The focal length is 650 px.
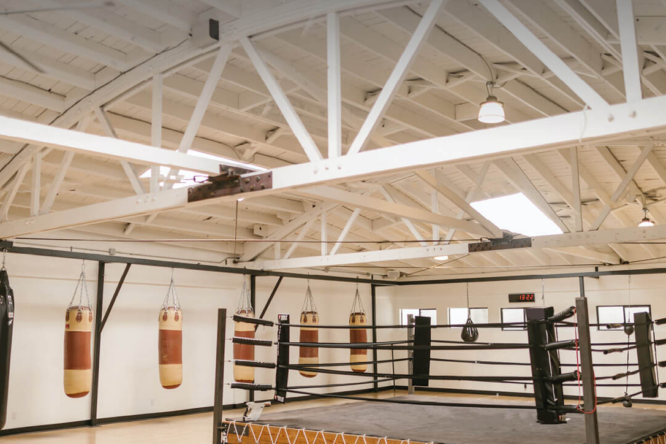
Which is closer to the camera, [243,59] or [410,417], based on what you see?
[243,59]

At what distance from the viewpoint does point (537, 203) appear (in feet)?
31.5

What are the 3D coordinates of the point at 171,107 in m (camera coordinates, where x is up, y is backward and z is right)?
(1.20, -6.69, -1.68)

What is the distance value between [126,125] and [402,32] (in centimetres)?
342

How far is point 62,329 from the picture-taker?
9.39 m

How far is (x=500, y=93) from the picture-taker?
7.00 meters

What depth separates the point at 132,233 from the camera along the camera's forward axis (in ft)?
34.5

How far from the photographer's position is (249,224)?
1203 centimetres

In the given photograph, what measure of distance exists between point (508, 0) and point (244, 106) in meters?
3.01

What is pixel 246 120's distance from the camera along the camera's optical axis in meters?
7.67

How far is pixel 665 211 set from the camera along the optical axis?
1175 centimetres

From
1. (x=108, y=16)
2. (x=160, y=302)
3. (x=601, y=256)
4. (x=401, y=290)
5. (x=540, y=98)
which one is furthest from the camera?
(x=401, y=290)

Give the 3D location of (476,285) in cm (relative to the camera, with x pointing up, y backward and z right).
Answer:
(-143, -1510, 325)

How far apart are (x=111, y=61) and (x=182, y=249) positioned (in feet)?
21.1

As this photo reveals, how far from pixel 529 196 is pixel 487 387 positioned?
704 centimetres

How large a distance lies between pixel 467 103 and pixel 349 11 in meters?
3.17

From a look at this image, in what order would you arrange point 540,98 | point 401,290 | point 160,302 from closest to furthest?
point 540,98 < point 160,302 < point 401,290

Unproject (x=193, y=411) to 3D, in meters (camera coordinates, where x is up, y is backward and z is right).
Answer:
(-3.24, -11.24, -2.41)

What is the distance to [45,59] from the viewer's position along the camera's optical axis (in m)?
5.60

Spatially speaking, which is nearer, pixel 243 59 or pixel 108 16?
pixel 108 16

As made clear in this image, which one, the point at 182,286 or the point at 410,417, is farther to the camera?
the point at 182,286

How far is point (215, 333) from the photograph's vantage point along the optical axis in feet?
38.2

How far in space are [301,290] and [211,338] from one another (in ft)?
8.79
